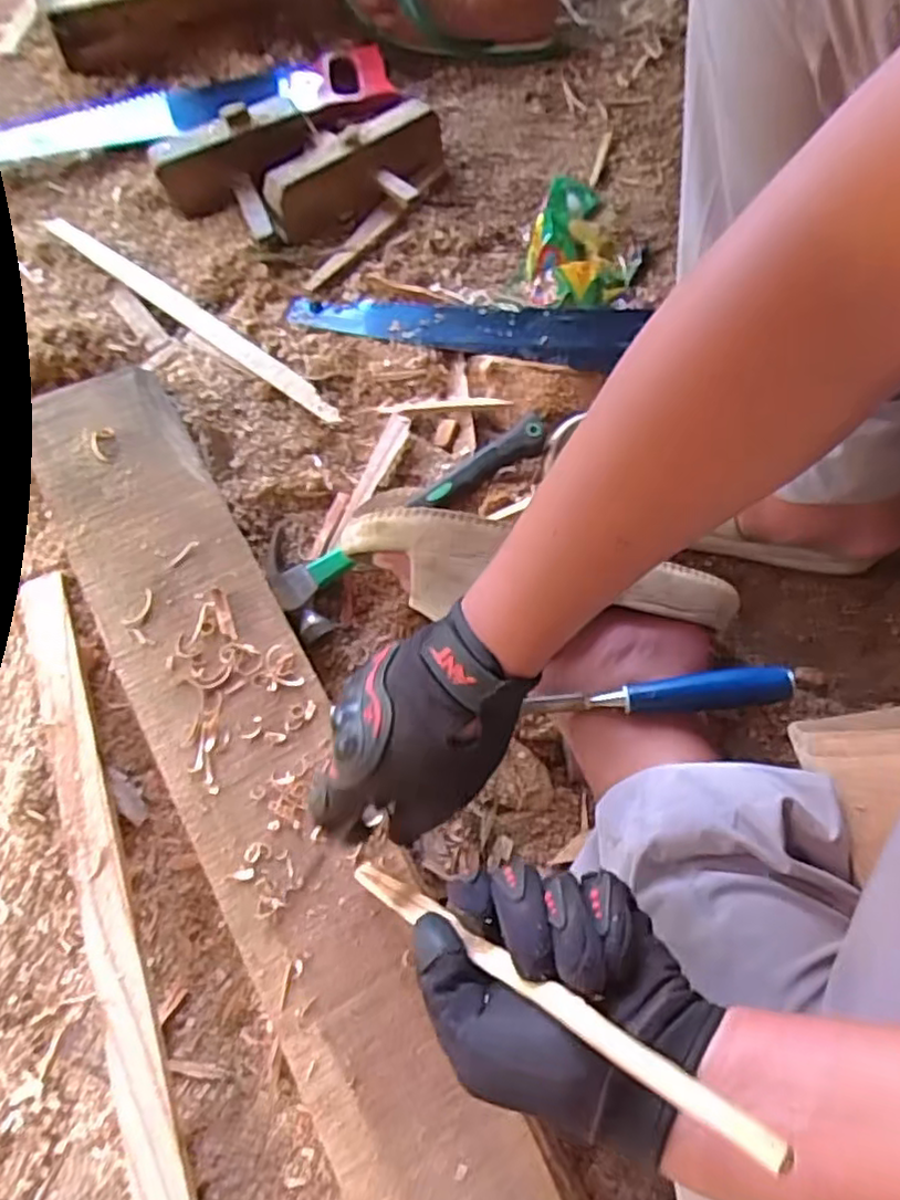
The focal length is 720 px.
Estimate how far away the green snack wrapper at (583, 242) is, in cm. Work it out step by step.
Edges: (571, 176), (571, 309)
Real span ≈ 12.9 cm
Span in pixels = 309 − 176 = 133 px
Distance from the camera = focal length × real span ÷ span in pixels = 720 × 12.9 ÷ 133 = 69.8 cm
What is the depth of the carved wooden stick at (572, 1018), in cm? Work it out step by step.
Edges: (360, 868), (789, 1165)
Real span ≈ 24.8 cm
Span in pixels = √((789 − 360)² + (1165 − 868)²) = 522 px
Distance from the camera = focal length × real span ÷ span in pixels = 720 × 24.8 ÷ 522 = 34.2 cm
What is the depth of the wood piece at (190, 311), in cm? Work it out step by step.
Edges: (51, 219), (341, 422)
Real span ≈ 32.9 cm
Span in pixels = √((341 − 51)² + (422 − 219)²) = 354 px
Distance from the camera = focal length × real span ÷ span in pixels = 720 × 32.9 ÷ 354 = 66.9 cm
